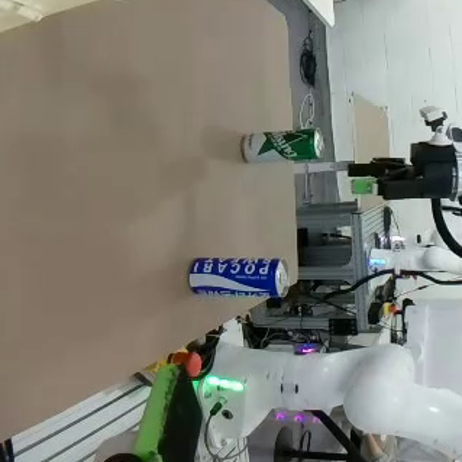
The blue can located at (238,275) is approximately 5.1 centimeters in width.
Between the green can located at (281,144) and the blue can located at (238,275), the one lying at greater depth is the green can.
